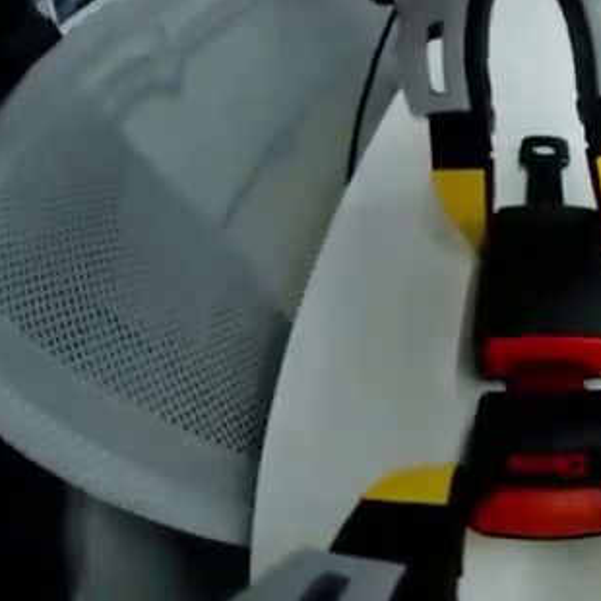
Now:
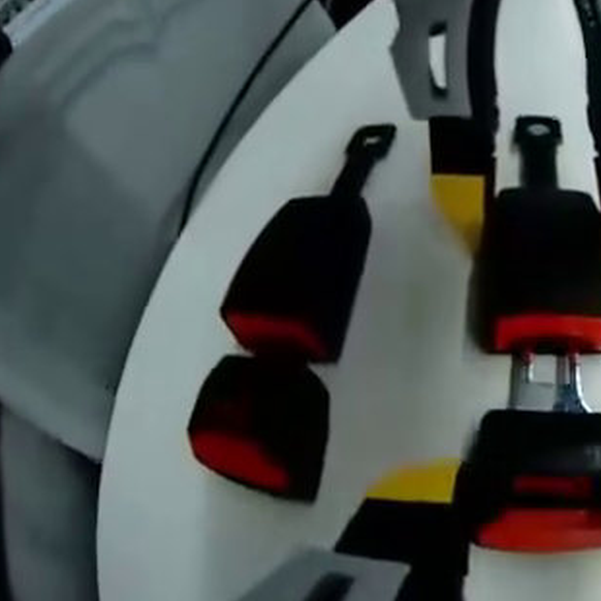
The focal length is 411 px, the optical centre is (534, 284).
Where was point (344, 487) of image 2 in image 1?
out of view
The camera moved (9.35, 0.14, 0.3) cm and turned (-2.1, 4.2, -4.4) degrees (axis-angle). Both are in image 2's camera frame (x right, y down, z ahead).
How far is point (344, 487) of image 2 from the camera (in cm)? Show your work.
Same point in image 1: out of view, so can't triangulate
Depth ≈ 12.5 cm
